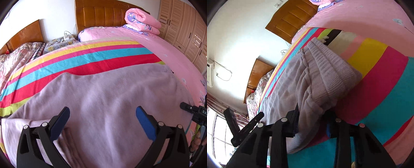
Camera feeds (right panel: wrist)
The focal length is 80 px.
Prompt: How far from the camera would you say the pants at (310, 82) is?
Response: 118 millimetres.

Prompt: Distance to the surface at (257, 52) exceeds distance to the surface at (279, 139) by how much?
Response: 1184 millimetres.

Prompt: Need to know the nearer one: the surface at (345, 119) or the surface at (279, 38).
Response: The surface at (345, 119).

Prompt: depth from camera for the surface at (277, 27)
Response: 1000 millimetres.

